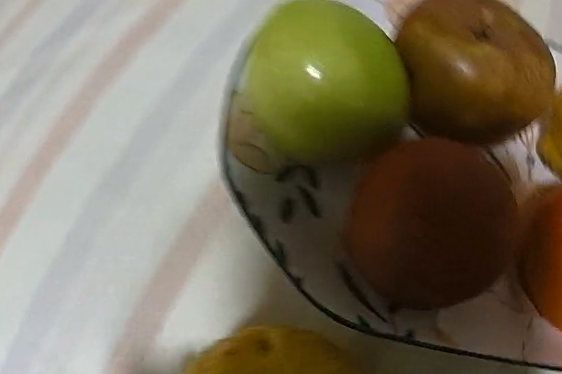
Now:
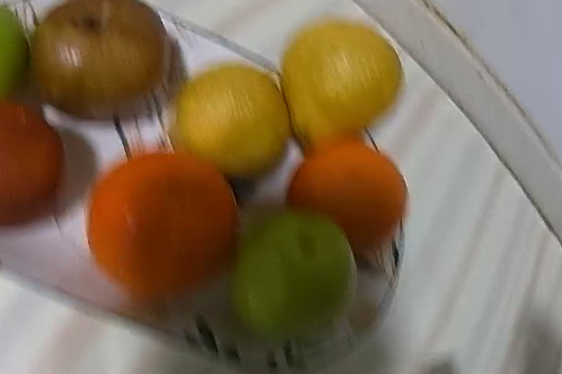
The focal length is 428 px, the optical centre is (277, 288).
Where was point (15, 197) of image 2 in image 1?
[490, 261]
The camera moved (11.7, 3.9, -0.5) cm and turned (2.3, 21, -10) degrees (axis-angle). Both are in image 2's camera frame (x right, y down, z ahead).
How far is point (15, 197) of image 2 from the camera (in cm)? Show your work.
Match in image 1: (490, 261)
Lens distortion: too large to triangulate
Estimated depth: about 13.6 cm
